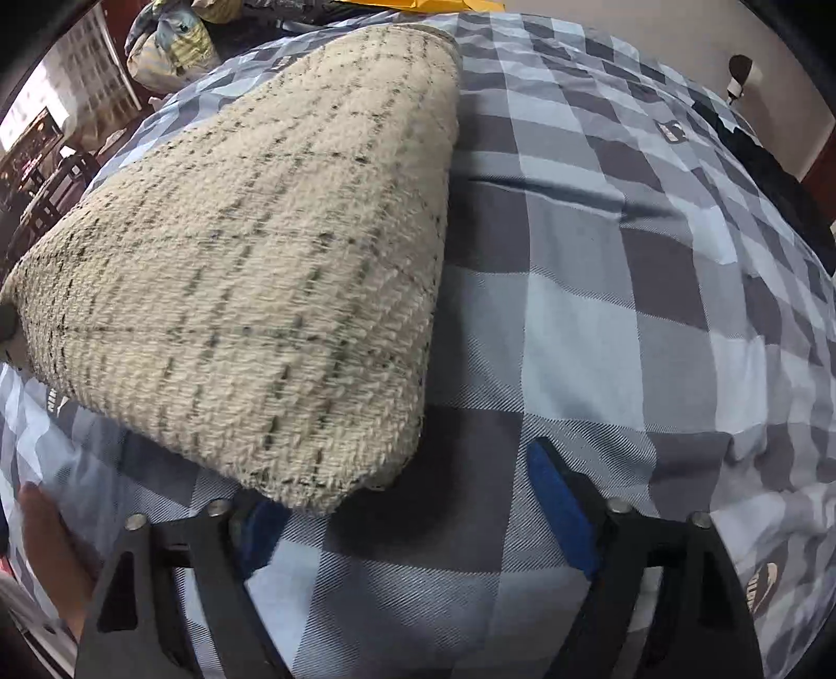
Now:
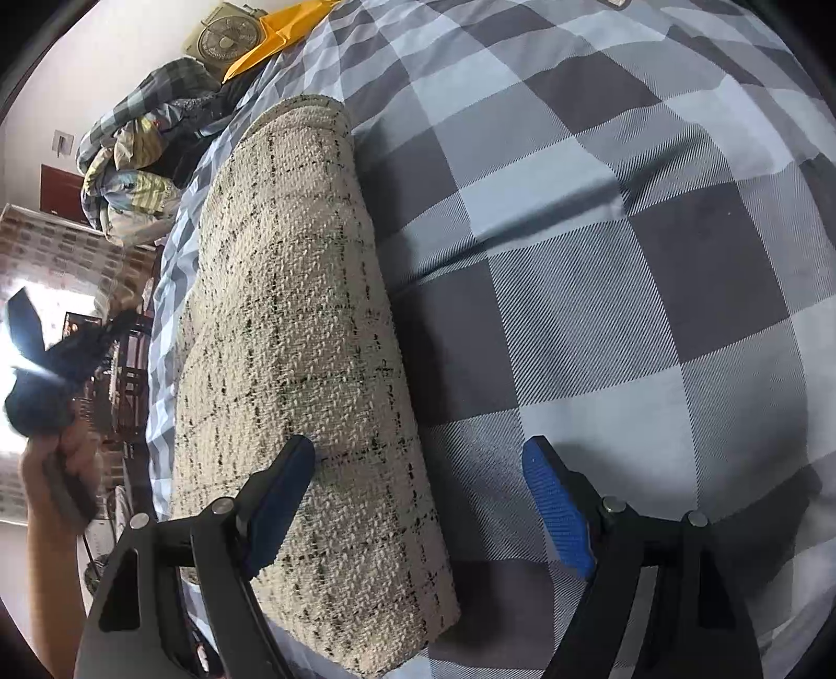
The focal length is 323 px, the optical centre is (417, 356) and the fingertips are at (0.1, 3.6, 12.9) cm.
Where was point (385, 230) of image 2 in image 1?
[461, 145]
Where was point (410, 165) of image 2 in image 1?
[489, 126]
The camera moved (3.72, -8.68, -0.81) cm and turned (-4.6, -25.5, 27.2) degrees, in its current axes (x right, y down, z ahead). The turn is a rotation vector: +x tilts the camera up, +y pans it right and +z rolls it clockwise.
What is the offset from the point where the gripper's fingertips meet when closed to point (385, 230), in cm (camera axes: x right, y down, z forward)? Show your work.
Match in image 1: (461, 145)
Lens distortion: too large to triangulate
Depth by eye ≈ 14.8 cm
Right of the camera ≈ -1.6 cm
Down from the camera ≈ -6.2 cm
From the fingertips = (right, down, depth) - fingertips = (-1.6, -6.2, 14.8) - (0.1, 3.6, 12.9) = (-1.7, -9.8, 1.9) cm
Is that point where the fingertips would close? no
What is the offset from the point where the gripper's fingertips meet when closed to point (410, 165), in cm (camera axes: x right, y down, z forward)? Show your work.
Match in image 1: (489, 126)
Lens distortion: too large to triangulate
Depth by eye ≈ 14.6 cm
Right of the camera ≈ -0.4 cm
Down from the camera ≈ -9.9 cm
From the fingertips = (right, down, depth) - fingertips = (-0.4, -9.9, 14.6) - (0.1, 3.6, 12.9) = (-0.5, -13.5, 1.7) cm
Is that point where the fingertips would close? no
